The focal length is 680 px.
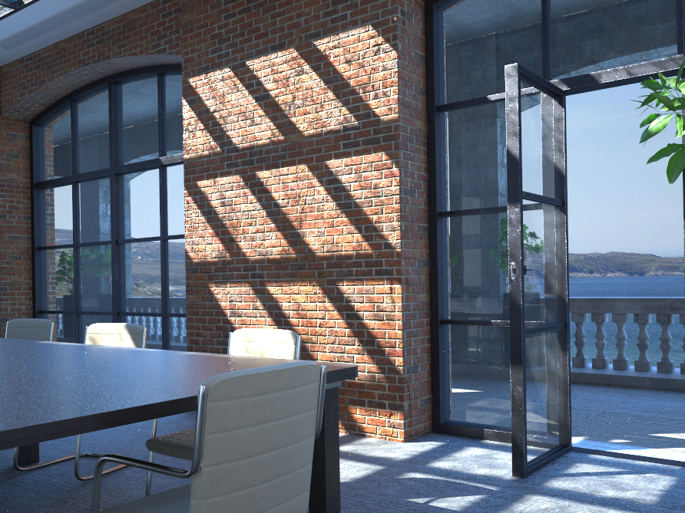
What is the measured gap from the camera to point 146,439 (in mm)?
5192

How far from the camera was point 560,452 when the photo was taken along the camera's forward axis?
14.5 ft

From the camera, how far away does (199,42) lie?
636 cm

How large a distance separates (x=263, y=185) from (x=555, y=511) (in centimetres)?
355

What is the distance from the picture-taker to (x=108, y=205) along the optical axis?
807 cm

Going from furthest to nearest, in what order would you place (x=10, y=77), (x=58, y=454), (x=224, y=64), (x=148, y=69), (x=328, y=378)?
(x=10, y=77) → (x=148, y=69) → (x=224, y=64) → (x=58, y=454) → (x=328, y=378)

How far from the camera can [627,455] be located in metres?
4.44

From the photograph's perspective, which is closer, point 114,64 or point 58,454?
point 58,454

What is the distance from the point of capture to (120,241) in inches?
308

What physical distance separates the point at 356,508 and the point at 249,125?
11.7ft

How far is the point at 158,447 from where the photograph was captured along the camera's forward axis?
11.0 feet

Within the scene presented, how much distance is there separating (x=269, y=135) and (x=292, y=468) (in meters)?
4.00

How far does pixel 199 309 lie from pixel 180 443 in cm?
307

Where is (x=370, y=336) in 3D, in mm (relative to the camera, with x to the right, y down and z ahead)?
(211, 602, 5108)

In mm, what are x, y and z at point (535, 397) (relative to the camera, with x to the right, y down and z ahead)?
(1208, 883, 4215)

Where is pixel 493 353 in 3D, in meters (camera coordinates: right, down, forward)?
(1.12, 0.72, 5.01)

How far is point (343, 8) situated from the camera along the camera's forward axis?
17.5ft

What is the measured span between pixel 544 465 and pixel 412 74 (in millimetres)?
2943

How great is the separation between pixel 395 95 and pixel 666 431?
326cm

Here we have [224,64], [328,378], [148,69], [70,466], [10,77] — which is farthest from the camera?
[10,77]

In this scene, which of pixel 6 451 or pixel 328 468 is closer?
pixel 328 468

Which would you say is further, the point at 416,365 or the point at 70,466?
the point at 416,365

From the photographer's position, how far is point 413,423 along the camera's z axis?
5.01m
